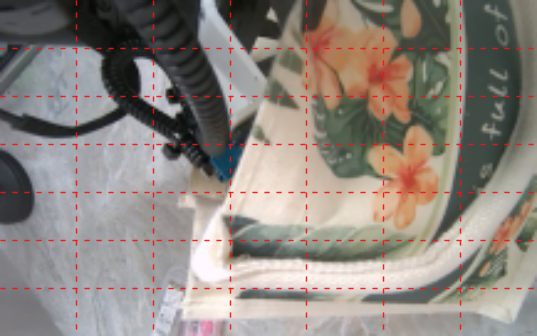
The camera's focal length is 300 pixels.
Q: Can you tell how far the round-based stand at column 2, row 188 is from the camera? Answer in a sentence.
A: The camera is separated from the round-based stand at column 2, row 188 by 505 mm.
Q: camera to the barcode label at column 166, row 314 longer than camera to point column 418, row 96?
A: Yes.
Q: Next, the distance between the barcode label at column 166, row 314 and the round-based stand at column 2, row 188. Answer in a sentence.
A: A string stretched from the barcode label at column 166, row 314 to the round-based stand at column 2, row 188 would measure 316 mm.
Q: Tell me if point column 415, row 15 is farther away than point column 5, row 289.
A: No.
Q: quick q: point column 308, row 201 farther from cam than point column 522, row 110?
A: No.
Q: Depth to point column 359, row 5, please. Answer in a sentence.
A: The distance between the lens and point column 359, row 5 is 111 mm.
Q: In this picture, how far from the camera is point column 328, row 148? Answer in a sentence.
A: Point column 328, row 148 has a depth from the camera of 117 mm.
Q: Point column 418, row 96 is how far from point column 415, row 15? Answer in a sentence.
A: The estimated distance from point column 418, row 96 to point column 415, row 15 is 29 mm.
